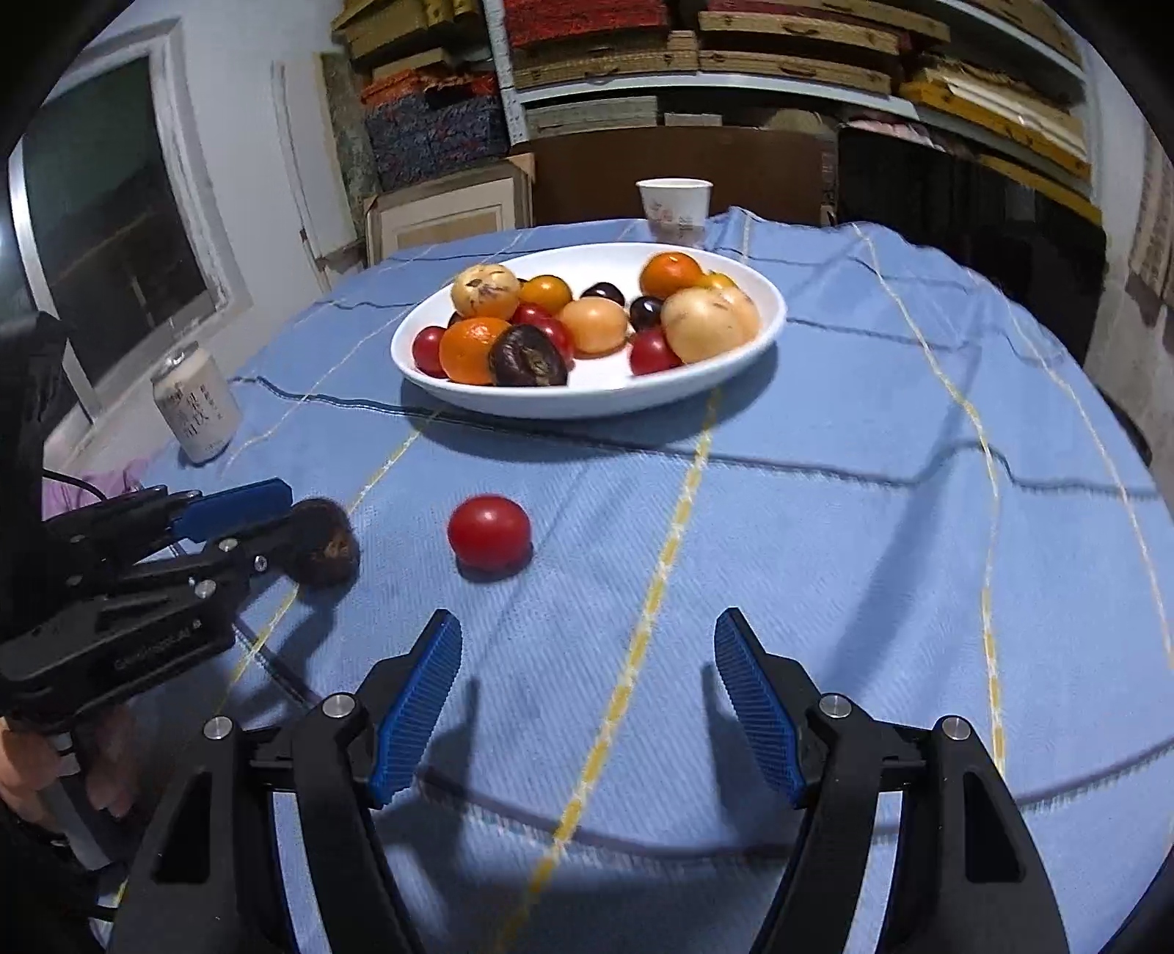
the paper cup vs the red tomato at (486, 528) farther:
The paper cup.
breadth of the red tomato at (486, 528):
3.1 centimeters.
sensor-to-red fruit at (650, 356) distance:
21.9 centimeters.
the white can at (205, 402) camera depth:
25.5 centimeters.
